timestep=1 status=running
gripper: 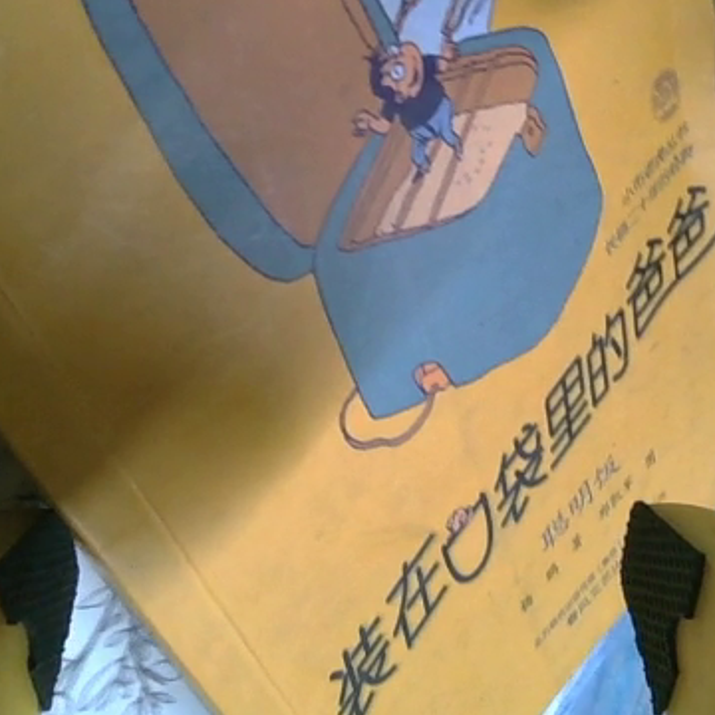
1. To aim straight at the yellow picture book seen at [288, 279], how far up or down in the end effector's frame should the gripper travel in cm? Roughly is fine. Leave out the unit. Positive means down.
-3
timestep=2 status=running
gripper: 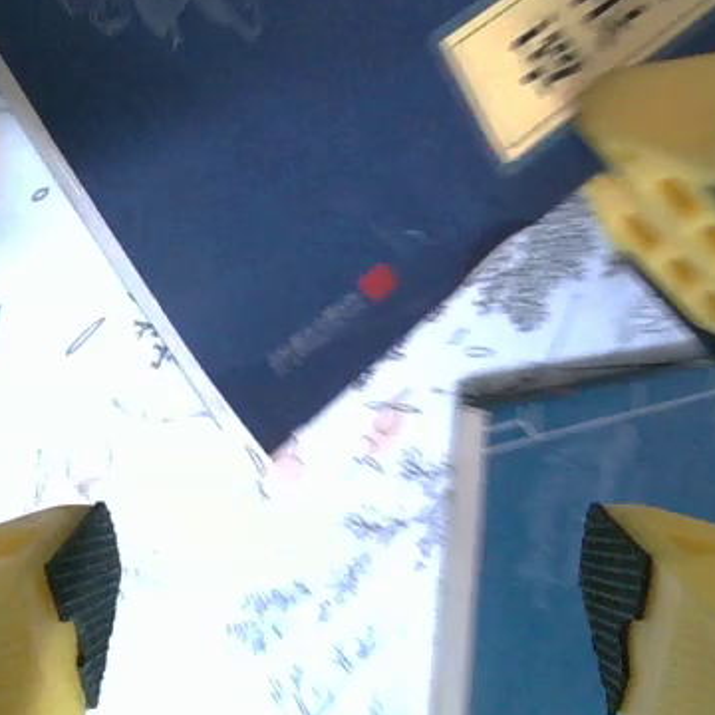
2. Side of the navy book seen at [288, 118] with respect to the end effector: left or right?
left
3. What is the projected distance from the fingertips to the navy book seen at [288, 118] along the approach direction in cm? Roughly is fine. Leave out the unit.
8
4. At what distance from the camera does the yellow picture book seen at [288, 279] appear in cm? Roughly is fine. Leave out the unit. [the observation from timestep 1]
10
